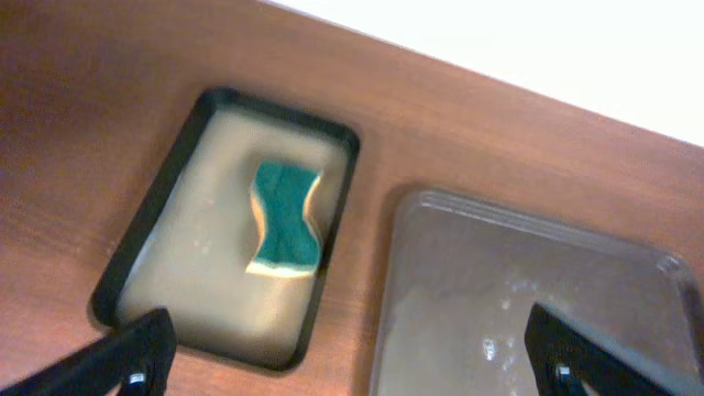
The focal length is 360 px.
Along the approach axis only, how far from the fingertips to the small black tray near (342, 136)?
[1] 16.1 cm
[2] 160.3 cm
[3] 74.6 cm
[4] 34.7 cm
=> [4] 34.7 cm
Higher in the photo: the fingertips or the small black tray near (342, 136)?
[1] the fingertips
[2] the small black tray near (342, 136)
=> [2] the small black tray near (342, 136)
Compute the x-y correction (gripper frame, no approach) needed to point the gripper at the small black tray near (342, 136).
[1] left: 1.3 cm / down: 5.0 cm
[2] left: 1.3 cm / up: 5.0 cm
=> [1] left: 1.3 cm / down: 5.0 cm
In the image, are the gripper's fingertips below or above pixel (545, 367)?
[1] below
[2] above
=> [2] above
